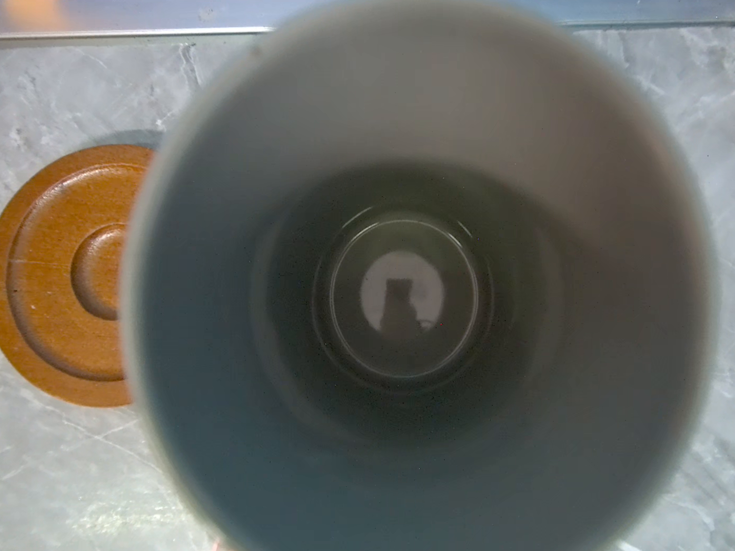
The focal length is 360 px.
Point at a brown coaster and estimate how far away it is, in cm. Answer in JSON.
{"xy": [51, 267], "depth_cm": 15.7}
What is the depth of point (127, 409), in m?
0.162
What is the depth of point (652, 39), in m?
0.186
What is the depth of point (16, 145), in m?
0.169
